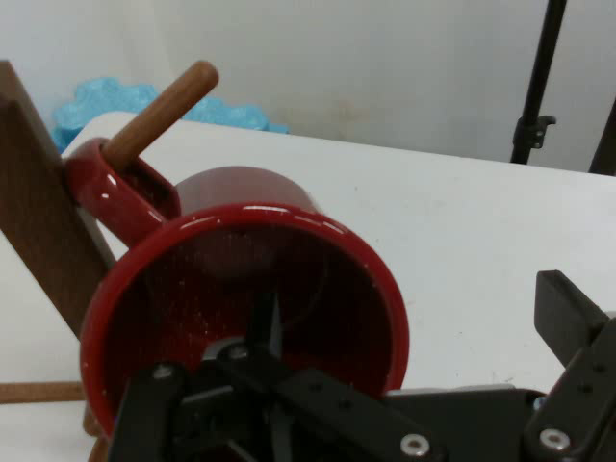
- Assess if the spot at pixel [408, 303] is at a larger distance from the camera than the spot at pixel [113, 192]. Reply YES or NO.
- YES.
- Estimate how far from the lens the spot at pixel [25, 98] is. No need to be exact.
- Close to 7 inches.
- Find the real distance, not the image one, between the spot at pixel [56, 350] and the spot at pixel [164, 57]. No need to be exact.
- 28 inches
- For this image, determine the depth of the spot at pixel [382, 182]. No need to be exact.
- I'd estimate 22 inches.
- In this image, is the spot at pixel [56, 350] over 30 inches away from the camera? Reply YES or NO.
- NO.
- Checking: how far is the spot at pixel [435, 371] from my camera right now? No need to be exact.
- It's roughly 17 inches from the lens.
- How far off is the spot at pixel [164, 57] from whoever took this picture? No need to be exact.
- The spot at pixel [164, 57] sits about 41 inches away.
